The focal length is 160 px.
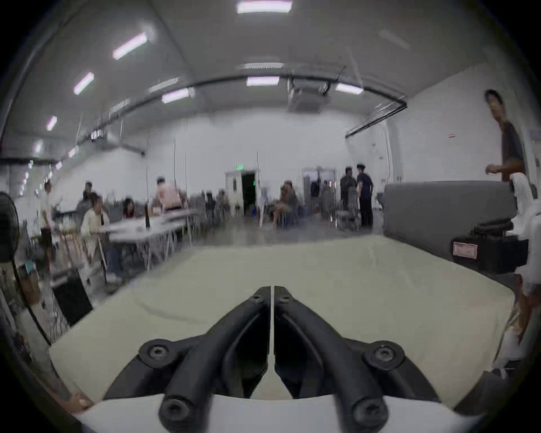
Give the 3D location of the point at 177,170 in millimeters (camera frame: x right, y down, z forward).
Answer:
(-4535, -2269, 6721)

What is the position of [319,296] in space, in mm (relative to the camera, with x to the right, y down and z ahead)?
(210, 339, 614)

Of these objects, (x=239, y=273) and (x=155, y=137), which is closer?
(x=239, y=273)

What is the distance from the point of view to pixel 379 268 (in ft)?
2.465

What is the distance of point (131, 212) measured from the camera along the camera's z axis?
195.7cm

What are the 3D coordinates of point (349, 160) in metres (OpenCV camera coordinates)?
(3.881, -2.772, 7.015)

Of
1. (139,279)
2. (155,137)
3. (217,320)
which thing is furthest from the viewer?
(155,137)

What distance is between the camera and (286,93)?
5582mm

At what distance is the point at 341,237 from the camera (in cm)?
332.6

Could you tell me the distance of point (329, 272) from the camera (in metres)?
0.821

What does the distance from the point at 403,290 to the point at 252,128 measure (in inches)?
304.75

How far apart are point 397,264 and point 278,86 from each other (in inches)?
276.04

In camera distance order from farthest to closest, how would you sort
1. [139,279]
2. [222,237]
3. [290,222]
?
[290,222] → [222,237] → [139,279]

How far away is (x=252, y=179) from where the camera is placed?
6.997 metres

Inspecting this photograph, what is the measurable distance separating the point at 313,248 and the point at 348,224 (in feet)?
11.179

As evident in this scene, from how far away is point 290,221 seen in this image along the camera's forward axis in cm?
514.7

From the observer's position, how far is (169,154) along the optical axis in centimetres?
659.9

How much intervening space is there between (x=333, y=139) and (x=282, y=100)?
305.0 centimetres

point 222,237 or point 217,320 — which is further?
point 222,237

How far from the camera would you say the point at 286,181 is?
14.594ft

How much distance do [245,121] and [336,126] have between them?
4439 mm

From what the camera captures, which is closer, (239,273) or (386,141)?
(239,273)

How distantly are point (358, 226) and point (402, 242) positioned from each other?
3118mm
